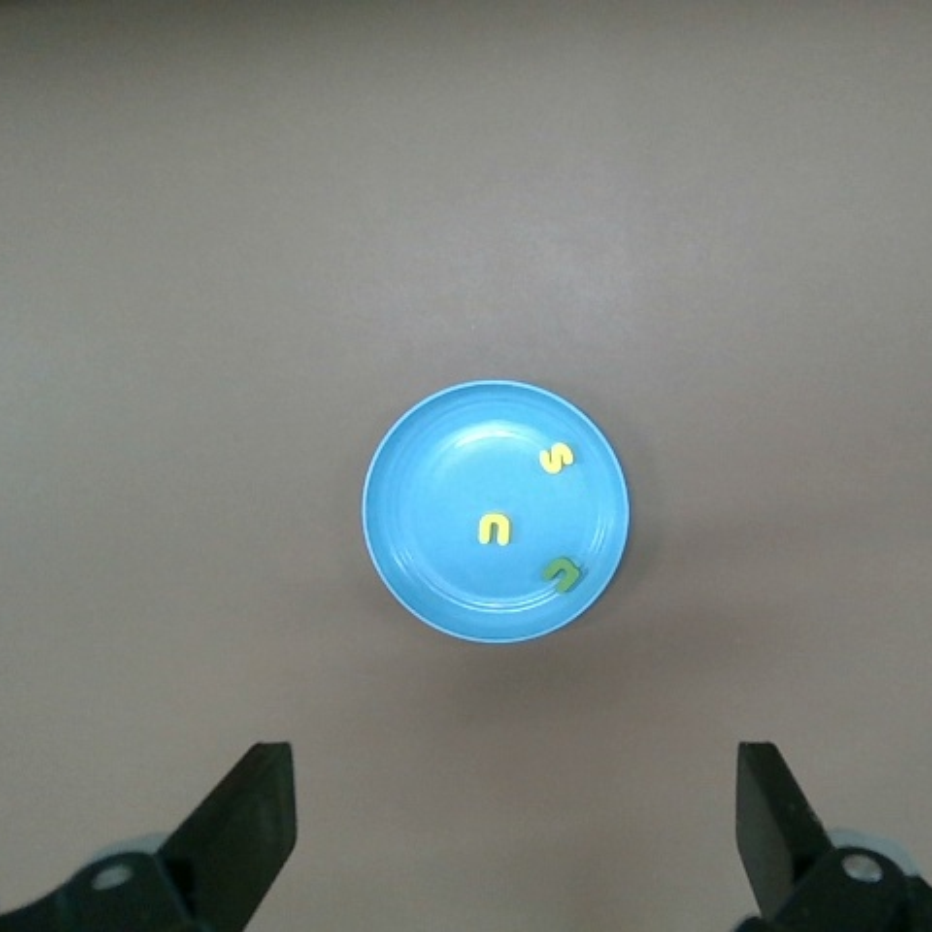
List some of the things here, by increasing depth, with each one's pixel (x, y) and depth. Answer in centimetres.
1. yellow letter: [560, 455]; 57.0 cm
2. yellow letter: [498, 527]; 57.7 cm
3. blue plate: [496, 511]; 57.9 cm

